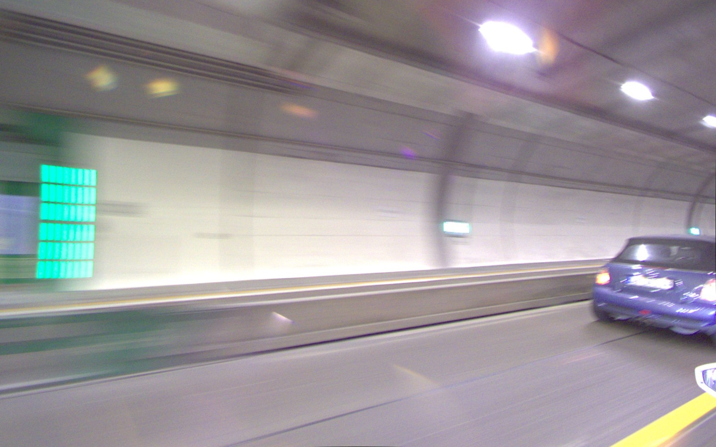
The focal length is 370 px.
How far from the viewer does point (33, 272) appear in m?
7.82

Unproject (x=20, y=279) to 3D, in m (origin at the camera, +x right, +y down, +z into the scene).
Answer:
(-7.15, 1.08, 7.72)

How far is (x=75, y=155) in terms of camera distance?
283 inches

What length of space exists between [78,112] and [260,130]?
136 inches

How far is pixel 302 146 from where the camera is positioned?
9316 millimetres

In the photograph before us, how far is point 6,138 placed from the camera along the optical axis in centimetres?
753

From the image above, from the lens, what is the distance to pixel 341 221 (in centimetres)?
1032

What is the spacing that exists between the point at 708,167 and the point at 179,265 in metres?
26.1

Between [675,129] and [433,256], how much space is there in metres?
10.1

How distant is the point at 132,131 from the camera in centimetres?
749

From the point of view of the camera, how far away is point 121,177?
763cm

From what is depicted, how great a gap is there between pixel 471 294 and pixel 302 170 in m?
5.45

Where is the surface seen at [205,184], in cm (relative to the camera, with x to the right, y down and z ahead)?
(-357, -92, 845)

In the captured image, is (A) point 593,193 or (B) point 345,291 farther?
(A) point 593,193

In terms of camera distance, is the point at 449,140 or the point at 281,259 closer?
the point at 281,259

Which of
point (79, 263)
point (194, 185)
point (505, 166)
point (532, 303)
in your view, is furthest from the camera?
point (505, 166)

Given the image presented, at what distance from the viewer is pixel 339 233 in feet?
33.5

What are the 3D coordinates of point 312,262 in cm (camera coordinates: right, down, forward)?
(-127, 92, 968)

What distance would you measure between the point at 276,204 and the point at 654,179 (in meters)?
19.4

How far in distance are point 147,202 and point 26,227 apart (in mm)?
2533

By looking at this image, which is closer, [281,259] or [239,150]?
[239,150]

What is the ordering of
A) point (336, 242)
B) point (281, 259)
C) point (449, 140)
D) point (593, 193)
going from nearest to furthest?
point (281, 259) → point (336, 242) → point (449, 140) → point (593, 193)

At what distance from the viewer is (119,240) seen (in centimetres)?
762
